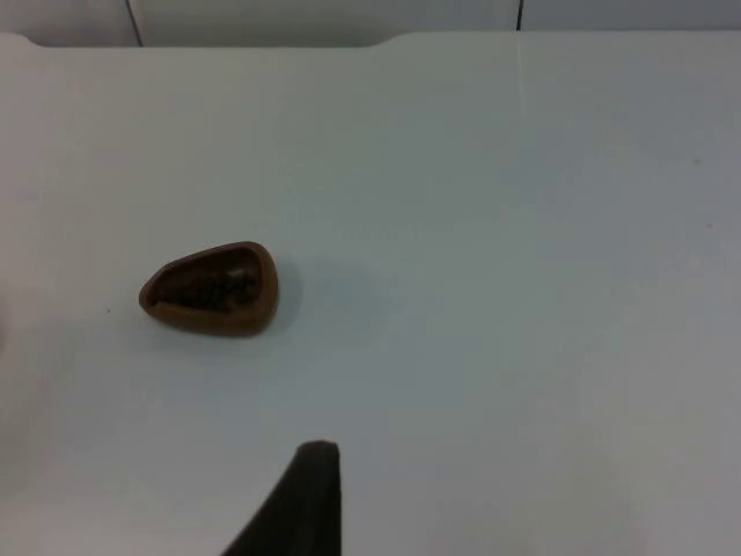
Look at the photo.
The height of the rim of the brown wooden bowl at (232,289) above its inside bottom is 2.1 centimetres.
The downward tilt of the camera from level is 49 degrees.
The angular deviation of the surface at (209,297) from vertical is 71 degrees.
